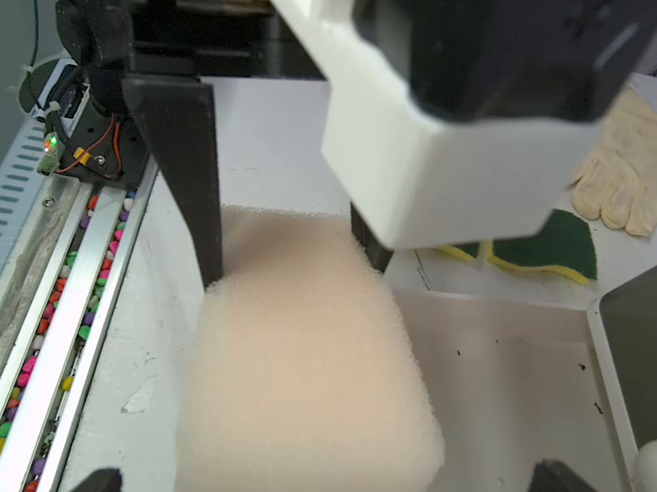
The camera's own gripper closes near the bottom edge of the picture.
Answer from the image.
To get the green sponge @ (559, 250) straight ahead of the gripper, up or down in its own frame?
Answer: down
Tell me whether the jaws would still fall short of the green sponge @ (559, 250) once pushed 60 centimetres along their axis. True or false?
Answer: false
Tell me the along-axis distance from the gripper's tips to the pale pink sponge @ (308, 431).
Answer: about 1.5 centimetres
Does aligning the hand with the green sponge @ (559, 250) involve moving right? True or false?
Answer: true
